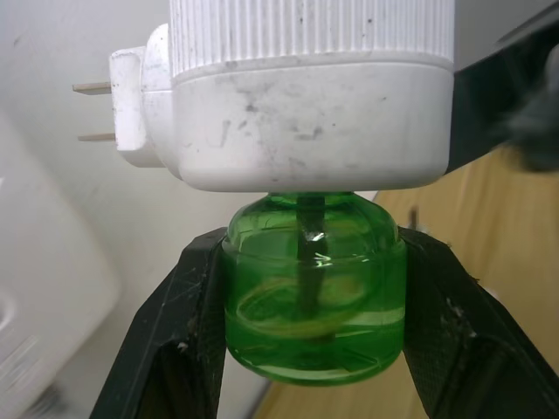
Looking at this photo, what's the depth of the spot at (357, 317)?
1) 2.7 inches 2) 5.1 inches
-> 1) 2.7 inches
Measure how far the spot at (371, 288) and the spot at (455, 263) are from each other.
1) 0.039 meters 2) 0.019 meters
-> 2) 0.019 meters
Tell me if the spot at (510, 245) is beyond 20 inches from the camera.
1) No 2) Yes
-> 1) No
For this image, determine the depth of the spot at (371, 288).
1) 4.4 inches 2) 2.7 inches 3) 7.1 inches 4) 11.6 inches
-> 2) 2.7 inches
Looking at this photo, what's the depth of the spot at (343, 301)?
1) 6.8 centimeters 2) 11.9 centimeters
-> 1) 6.8 centimeters
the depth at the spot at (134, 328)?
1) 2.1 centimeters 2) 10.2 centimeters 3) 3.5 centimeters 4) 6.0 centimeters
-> 4) 6.0 centimeters
